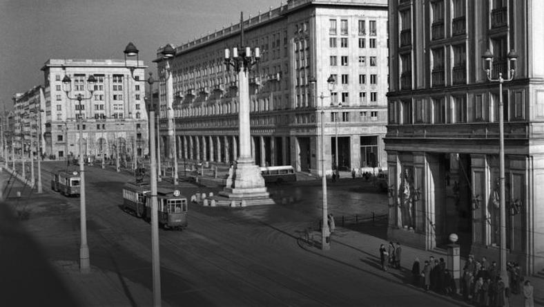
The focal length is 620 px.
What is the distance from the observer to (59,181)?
260ft

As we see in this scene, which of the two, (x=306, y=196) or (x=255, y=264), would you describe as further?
(x=306, y=196)

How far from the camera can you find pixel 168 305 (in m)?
24.0

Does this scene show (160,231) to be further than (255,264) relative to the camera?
Yes

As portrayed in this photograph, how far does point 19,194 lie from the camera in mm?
66125

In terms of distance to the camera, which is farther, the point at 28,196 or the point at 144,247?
the point at 28,196

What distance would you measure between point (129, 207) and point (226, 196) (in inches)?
487

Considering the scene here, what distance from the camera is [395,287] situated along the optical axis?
2680 cm

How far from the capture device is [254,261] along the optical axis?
33.2 metres

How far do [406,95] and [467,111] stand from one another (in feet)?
19.0

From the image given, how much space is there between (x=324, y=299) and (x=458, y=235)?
703 inches

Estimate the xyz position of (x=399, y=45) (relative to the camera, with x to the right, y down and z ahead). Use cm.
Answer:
(793, -668, 3844)

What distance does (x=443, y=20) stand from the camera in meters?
34.2

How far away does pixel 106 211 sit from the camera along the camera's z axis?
58156 millimetres

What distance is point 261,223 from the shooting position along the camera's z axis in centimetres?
4800

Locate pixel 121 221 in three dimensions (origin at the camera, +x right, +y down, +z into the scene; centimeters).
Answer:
(-1233, 558, 5072)

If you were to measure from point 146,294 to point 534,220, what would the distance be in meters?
17.7

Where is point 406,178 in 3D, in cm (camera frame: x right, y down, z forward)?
(807, 147, 3694)

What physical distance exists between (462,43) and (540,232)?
10596 millimetres

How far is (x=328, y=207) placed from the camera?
57469 mm

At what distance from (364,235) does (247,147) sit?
2866 centimetres

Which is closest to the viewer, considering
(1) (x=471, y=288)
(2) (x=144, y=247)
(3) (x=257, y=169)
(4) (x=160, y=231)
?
(1) (x=471, y=288)

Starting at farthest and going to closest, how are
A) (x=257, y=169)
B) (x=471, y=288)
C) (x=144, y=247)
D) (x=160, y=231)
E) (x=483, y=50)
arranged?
1. (x=257, y=169)
2. (x=160, y=231)
3. (x=144, y=247)
4. (x=483, y=50)
5. (x=471, y=288)
